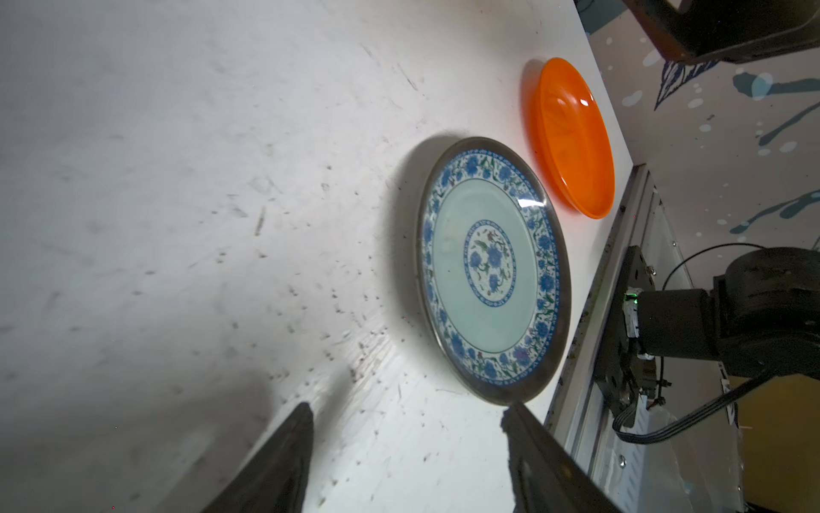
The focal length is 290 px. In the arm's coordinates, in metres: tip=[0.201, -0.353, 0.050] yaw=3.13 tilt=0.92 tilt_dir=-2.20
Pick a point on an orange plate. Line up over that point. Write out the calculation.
Orange plate: pixel (573, 150)
Spot straight below the gripper: (351, 395)
Gap right in the image ≈ 0.241 m
Gap up in the image ≈ 0.193 m
Image right, in the arm's axes = (cos(yaw), sin(yaw)) = (cos(3.13), sin(3.13)) = (-1.000, 0.012)
Image up, in the arm's axes = (-sin(yaw), cos(yaw)) = (-0.012, -1.000)
Move = gap right × image right + gap up × image up = 0.241 × (-1.000, 0.012) + 0.193 × (-0.012, -1.000) = (-0.243, -0.190) m
Goal = tip + move = (0.201, -0.353) + (-0.243, -0.190) = (-0.042, -0.543) m
Length of the move = √((-0.243)² + (-0.190)²) = 0.308 m
Lined up already (within 0.02 m)? 0.308 ≥ 0.02, so no
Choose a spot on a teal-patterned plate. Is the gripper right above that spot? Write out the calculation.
Teal-patterned plate: pixel (493, 266)
Spot straight below the gripper: (351, 395)
Gap right in the image ≈ 0.098 m
Gap up in the image ≈ 0.063 m
Image right, in the arm's axes = (cos(yaw), sin(yaw)) = (cos(3.13), sin(3.13)) = (-1.000, 0.012)
Image up, in the arm's axes = (-sin(yaw), cos(yaw)) = (-0.012, -1.000)
Move = gap right × image right + gap up × image up = 0.098 × (-1.000, 0.012) + 0.063 × (-0.012, -1.000) = (-0.099, -0.062) m
Goal = tip + move = (0.201, -0.353) + (-0.099, -0.062) = (0.102, -0.415) m
Length of the move = √((-0.099)² + (-0.062)²) = 0.117 m
Lined up (within 0.02 m)? 0.117 ≥ 0.02, so no
